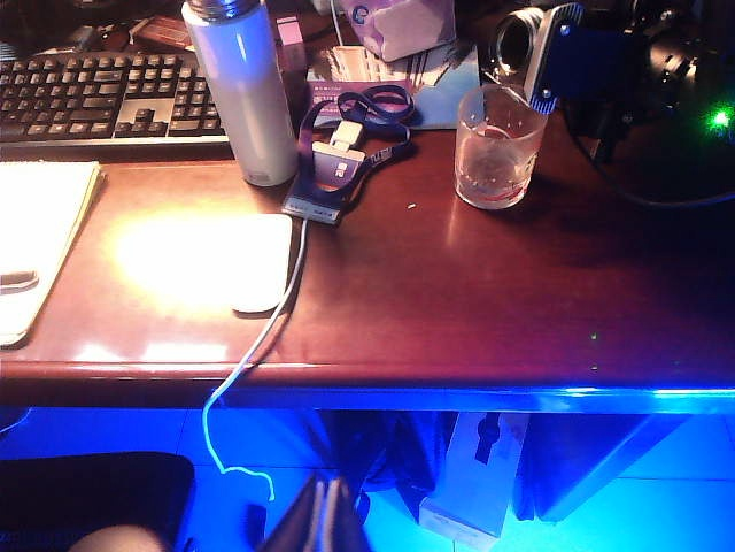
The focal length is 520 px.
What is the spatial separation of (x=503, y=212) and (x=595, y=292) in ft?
0.38

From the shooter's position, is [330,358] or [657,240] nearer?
[330,358]

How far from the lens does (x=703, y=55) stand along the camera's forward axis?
350 mm

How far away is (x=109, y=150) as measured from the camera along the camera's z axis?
1.849 ft

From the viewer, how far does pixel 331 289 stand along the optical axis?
1.533ft

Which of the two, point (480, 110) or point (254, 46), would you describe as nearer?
point (254, 46)

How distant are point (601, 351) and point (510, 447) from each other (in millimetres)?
664

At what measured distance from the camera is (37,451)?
1.26 m

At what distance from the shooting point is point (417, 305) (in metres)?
0.46

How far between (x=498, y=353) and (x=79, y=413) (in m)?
1.26

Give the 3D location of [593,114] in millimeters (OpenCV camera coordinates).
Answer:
(179, -135, 435)

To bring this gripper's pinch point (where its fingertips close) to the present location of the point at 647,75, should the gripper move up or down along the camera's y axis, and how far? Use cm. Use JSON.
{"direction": "up", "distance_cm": 18.6}

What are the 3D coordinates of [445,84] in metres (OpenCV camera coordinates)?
(0.078, -0.223, 0.606)

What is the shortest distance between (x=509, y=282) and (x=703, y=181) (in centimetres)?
24.0

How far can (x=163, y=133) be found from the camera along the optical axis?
1.849ft

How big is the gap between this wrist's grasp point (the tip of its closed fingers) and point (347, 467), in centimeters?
98.3

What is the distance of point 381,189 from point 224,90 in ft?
0.57

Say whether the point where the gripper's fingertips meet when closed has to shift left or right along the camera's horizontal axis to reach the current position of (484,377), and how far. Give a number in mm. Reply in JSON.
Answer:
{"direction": "right", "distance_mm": 94}

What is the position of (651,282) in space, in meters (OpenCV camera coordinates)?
(0.241, 0.004, 0.460)

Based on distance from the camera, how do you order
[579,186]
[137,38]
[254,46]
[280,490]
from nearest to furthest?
[254,46], [579,186], [137,38], [280,490]

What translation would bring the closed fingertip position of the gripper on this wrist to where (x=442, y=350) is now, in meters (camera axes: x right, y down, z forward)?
(0.063, 0.022, 0.335)

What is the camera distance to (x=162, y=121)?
1.871 ft

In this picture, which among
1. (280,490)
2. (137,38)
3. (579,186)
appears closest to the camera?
(579,186)

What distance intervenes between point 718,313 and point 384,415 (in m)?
0.56

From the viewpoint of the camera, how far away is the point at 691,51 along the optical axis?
357 millimetres

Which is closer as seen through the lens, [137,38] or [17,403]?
[17,403]

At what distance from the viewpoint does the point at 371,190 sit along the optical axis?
0.53 metres
